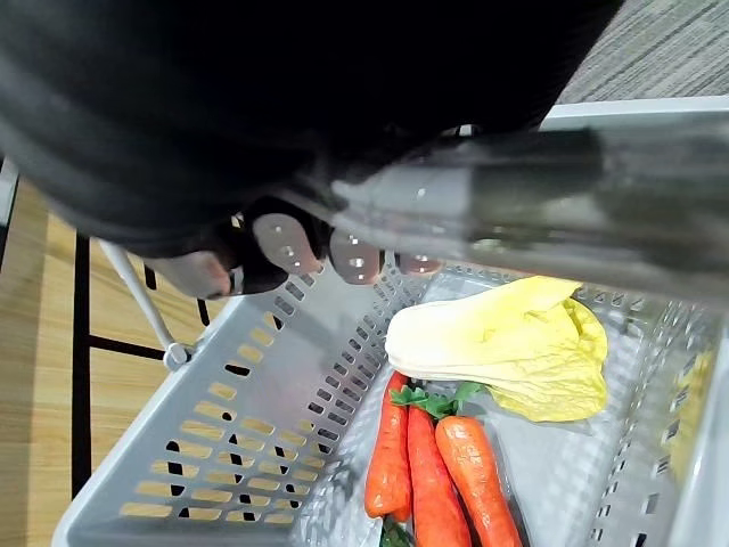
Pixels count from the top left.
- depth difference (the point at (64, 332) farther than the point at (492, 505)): 7 in
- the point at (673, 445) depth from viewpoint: 5 in
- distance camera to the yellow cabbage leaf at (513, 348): 10 in
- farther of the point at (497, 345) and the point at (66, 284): the point at (66, 284)
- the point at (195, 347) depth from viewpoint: 9 in
